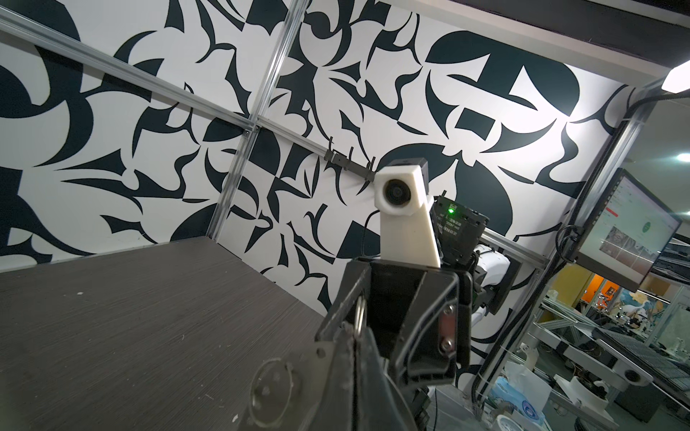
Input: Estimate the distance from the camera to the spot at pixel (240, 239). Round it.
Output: 92 cm
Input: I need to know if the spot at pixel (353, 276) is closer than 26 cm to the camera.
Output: Yes
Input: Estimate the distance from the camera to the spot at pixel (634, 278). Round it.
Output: 61 cm
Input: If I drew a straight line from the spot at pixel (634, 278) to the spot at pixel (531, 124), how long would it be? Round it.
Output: 45 cm
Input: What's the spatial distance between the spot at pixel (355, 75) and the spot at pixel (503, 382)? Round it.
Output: 102 cm
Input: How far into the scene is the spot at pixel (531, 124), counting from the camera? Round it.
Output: 67 cm
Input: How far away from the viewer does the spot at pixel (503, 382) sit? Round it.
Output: 74 cm
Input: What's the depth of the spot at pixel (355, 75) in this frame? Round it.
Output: 80 cm
